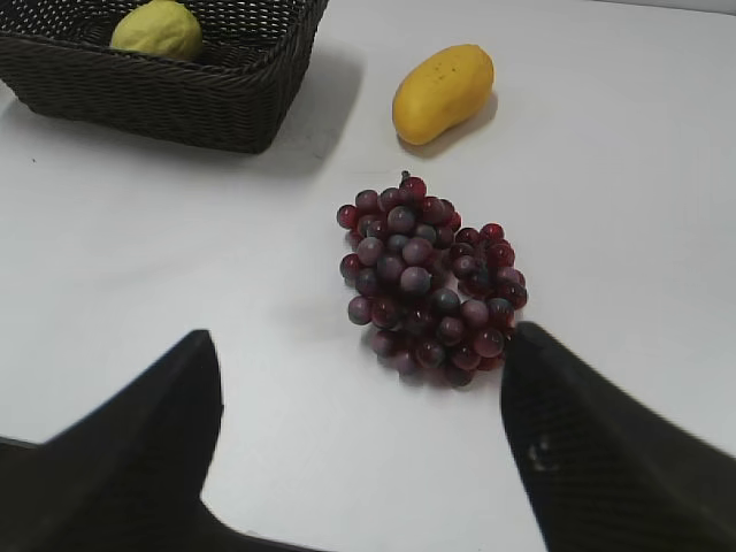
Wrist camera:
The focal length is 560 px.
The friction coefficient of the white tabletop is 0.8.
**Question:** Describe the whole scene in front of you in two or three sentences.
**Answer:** My two dark gripper fingers reach in from the bottom of the view over a white table. Dark red grapes lie near the middle, with an oblong yellow fruit beyond them. At the upper left is a dark woven basket with a yellow-green fruit in it.

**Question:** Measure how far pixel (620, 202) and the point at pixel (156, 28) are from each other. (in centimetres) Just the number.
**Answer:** 41.2

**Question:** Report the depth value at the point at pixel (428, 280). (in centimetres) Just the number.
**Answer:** 33.2

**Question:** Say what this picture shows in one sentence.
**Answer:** A white tabletop holds dark red grapes, a yellow mango-like fruit and a dark woven basket with a yellow-green fruit inside, with two dark gripper fingers in the foreground.

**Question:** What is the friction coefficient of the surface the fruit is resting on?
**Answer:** It is 0.8.

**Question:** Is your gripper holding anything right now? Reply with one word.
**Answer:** No

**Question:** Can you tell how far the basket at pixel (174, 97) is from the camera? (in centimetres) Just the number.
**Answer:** 43.7

